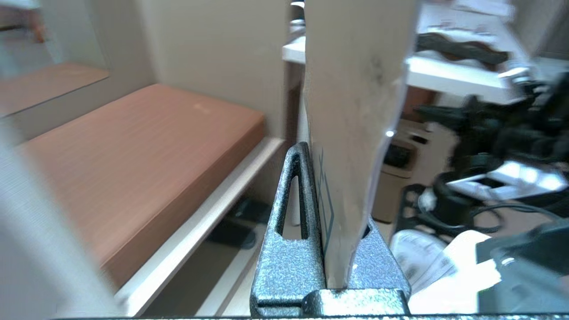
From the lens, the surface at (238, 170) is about 78.3 cm away.
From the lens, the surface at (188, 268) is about 90.4 cm away.
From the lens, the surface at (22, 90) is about 67.4 cm away.
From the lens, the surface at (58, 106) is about 72.6 cm away.
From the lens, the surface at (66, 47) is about 79.5 cm away.
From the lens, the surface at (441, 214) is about 50.8 cm away.
